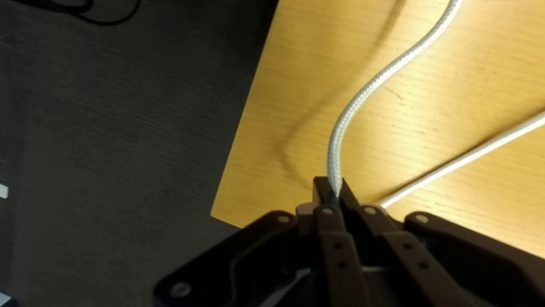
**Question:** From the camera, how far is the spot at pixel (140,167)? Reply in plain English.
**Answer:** Around 135.2 centimeters.

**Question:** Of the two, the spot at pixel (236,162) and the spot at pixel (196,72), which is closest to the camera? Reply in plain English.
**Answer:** That's the spot at pixel (236,162).

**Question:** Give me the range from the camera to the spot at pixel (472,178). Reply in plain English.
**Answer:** Maybe 23.2 centimeters.

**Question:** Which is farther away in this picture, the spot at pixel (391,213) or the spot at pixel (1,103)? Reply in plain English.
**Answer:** Probably the spot at pixel (1,103).

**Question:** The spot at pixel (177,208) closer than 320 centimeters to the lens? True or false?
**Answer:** true

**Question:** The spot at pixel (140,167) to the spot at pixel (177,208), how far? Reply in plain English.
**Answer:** It comes to 23.9 centimeters.

